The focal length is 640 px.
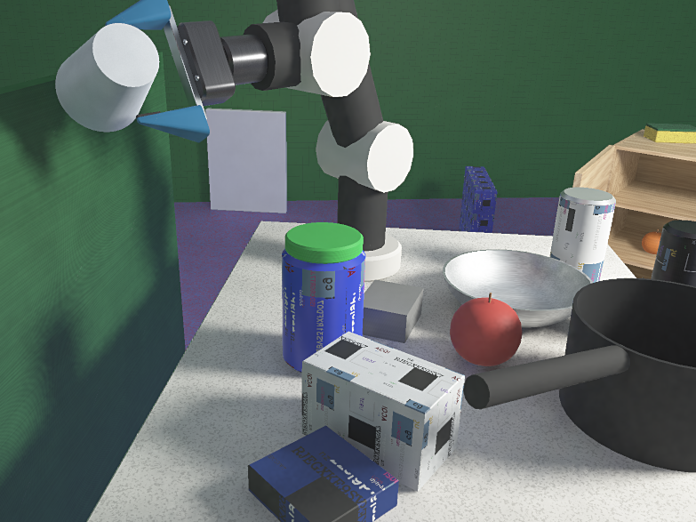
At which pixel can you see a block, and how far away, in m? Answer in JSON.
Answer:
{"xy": [391, 310], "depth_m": 0.683}

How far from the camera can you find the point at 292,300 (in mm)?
597

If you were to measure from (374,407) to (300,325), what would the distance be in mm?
144

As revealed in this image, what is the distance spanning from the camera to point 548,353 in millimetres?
678

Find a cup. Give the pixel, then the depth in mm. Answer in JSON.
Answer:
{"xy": [108, 77], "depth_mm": 517}

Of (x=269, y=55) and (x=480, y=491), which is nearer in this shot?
(x=480, y=491)

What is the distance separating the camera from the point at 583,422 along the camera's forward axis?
0.555m

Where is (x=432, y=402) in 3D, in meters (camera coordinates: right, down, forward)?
(0.061, 0.103, 0.468)

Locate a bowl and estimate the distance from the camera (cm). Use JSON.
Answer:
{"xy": [517, 283], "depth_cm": 81.3}

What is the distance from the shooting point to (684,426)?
49.7cm

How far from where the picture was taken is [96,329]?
0.779 m

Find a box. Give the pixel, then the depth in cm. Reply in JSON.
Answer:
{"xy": [323, 485], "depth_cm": 45.2}

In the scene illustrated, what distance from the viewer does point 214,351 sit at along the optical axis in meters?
0.660

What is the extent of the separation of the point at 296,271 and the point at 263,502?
0.668ft

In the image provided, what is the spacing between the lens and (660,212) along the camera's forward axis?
1.542 metres

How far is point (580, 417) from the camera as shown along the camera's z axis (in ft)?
1.834

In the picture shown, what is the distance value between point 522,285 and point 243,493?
1.535ft

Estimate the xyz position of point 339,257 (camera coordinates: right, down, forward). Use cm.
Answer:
(-0.8, -0.3, 57.6)

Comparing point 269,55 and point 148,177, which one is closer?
point 269,55

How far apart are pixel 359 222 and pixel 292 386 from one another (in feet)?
0.911
